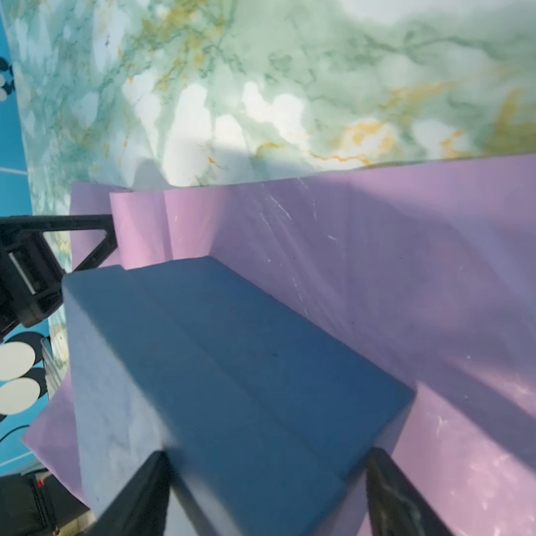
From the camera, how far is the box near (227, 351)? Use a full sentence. Measured from the camera, the box near (227, 351) is 115 mm away.
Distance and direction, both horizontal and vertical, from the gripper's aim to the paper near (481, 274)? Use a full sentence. In the wrist camera view, aligning the jaws with the paper near (481, 274) takes a move of 63 mm right and 47 mm up.
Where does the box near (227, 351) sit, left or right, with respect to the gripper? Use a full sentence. In this image, the box near (227, 351) sits on the gripper's left.
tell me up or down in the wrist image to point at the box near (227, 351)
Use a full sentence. Going by the hand-eye camera, the hand must shift toward the box near (227, 351) up.
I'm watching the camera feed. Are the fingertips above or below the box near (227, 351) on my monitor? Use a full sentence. The fingertips appear below the box near (227, 351) in the picture.
